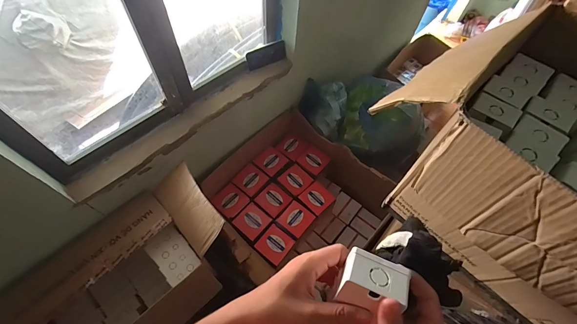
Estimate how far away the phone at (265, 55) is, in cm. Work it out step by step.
Opposite edges: (246, 62), (285, 47)
Actual size across the view ~ 15.0 cm
Size in pixels = sqrt((285 - 246)**2 + (62 - 47)**2) = 42 px
Focal length ~ 300 px
Depth = focal length * actual size / size in pixels = 300 * 15.0 / 42 = 107.1 cm
